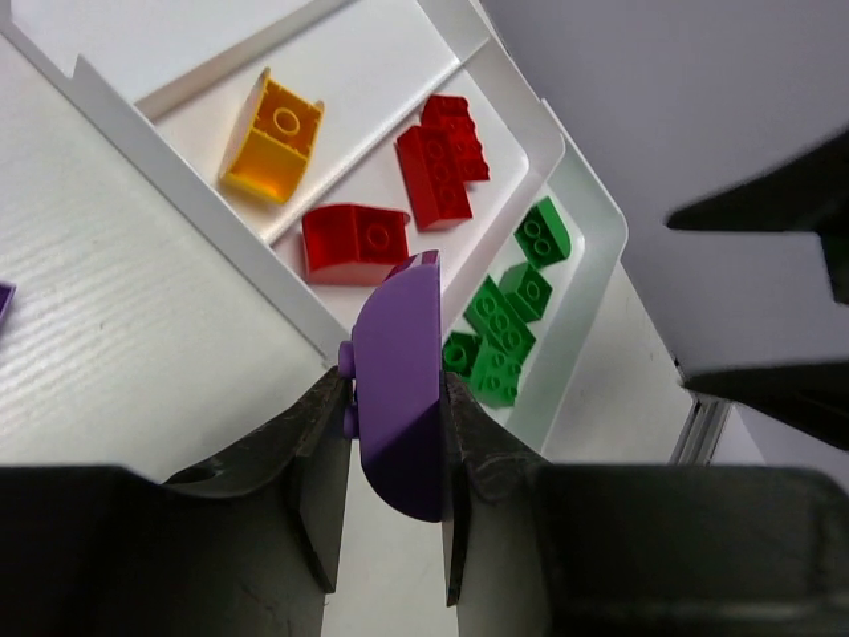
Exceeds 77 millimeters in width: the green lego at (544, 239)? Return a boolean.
false
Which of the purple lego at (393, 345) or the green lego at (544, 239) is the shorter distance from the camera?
the purple lego
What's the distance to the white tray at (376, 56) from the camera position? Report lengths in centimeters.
35.3 centimeters
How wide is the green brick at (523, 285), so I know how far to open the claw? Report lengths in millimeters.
39 millimeters
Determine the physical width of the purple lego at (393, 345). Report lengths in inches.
0.8 inches
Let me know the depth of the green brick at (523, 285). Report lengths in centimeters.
37.3 centimeters
